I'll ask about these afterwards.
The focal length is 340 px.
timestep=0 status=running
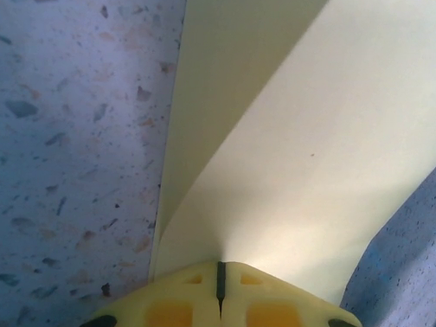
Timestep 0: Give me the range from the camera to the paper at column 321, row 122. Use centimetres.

10.1

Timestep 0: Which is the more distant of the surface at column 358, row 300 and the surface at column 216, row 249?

surface at column 358, row 300

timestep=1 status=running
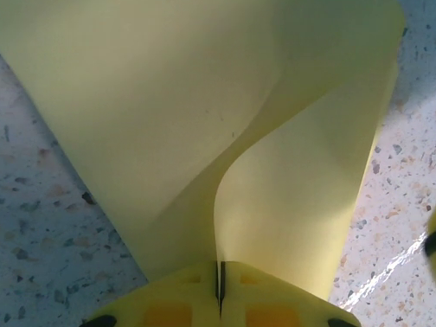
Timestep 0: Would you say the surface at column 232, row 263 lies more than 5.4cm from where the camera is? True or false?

true

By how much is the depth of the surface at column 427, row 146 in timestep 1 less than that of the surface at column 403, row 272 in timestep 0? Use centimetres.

9.3

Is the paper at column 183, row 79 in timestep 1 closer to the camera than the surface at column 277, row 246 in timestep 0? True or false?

true

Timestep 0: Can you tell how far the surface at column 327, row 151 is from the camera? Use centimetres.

10.7

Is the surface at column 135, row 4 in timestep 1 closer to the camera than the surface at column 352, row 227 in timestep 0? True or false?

true

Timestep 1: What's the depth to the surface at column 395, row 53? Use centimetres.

10.2

